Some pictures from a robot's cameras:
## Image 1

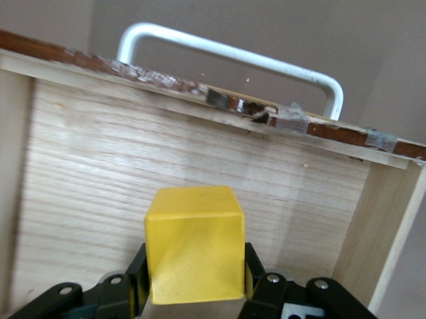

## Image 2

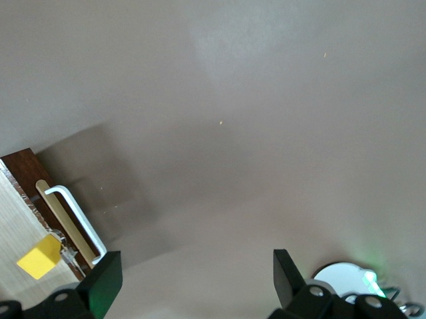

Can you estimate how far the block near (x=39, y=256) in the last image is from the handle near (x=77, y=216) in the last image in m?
0.096 m

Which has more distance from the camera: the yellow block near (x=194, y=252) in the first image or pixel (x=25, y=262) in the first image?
pixel (x=25, y=262) in the first image

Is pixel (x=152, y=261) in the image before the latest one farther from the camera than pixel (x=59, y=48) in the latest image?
no

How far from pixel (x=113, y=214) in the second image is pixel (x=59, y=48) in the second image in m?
0.375 m

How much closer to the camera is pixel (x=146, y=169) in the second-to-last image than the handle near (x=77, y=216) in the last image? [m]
0.247 m

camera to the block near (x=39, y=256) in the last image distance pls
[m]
0.455 m

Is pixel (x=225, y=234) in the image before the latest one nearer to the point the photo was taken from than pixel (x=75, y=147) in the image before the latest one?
yes

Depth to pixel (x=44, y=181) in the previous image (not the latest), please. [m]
0.210 m

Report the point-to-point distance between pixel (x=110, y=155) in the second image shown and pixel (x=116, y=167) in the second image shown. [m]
0.031 m

